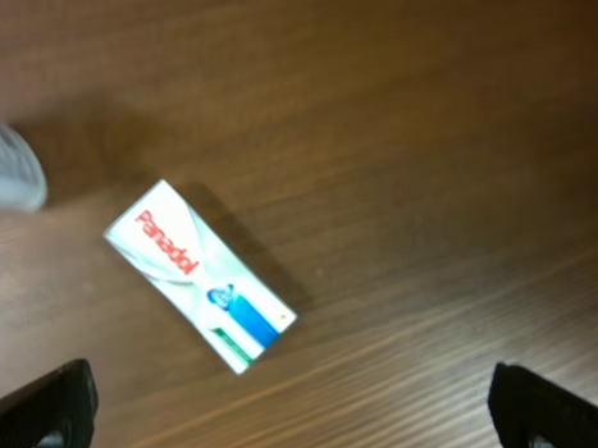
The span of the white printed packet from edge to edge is 2 inches.
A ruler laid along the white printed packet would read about 5 inches.
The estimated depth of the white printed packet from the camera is 10 inches.
